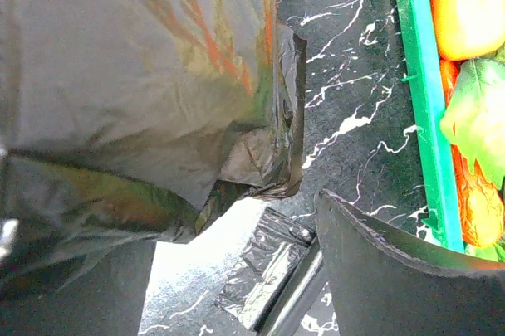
- which way should the gripper go, right or left, to give the green leaf seen at (473, 124) more room?
- Left.
- Picture the gripper moving 10 centimeters forward the way it points: would its fingertips end up past the green leaf seen at (473, 124)? Reply YES or NO.
- YES.
